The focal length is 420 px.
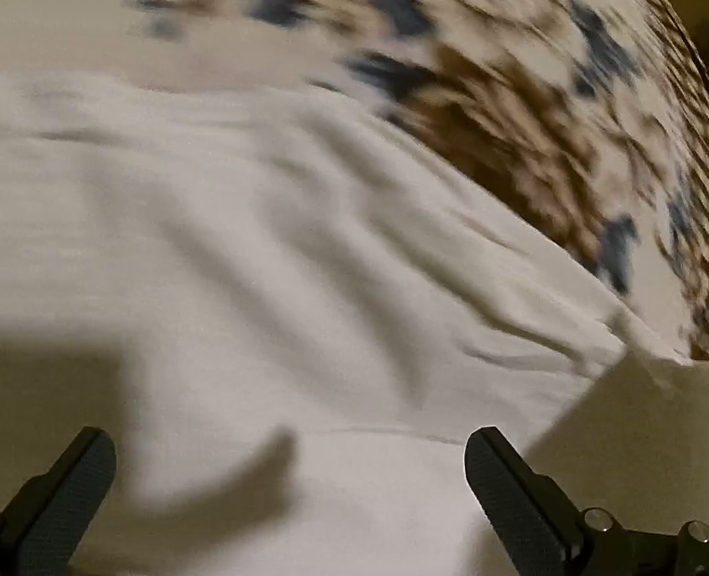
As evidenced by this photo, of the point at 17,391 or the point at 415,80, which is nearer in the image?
the point at 17,391

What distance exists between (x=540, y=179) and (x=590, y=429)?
0.160 m

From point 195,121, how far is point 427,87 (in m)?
0.125

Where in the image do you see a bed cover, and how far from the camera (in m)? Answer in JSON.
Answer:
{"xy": [356, 11], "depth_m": 0.206}

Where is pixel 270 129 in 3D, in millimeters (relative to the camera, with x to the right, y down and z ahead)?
(-36, -72, 180)

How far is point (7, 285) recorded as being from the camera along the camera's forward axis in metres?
0.137

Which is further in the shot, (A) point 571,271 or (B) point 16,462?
(A) point 571,271

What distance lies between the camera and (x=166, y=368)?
0.525ft

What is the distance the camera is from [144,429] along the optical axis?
0.507 feet

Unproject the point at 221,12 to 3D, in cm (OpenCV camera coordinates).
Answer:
(-6.3, -14.5, 17.8)

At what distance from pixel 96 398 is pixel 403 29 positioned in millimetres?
250

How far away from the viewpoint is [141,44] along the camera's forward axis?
6.38 inches

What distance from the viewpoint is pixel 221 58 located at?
176mm

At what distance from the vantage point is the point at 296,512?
175mm

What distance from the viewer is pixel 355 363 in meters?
0.188

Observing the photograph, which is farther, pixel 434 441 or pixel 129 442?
pixel 434 441

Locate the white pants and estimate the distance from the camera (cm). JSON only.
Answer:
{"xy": [177, 265], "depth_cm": 16.4}

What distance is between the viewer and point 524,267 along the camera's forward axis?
0.716 ft

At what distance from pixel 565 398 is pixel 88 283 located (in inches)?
10.24
